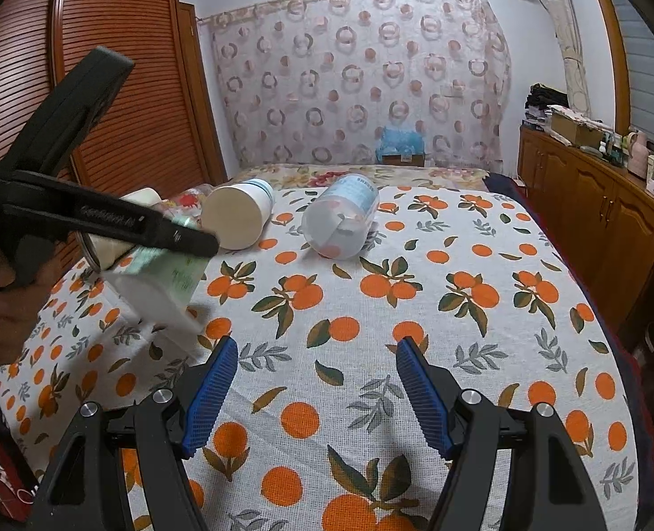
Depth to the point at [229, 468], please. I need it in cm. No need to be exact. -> 11 centimetres
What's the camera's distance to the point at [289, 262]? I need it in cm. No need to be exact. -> 26 centimetres
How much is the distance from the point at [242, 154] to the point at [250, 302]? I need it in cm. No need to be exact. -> 234 centimetres
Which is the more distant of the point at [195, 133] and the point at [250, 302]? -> the point at [195, 133]
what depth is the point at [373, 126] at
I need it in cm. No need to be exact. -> 189 centimetres
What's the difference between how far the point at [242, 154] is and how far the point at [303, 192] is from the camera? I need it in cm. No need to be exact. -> 182 centimetres
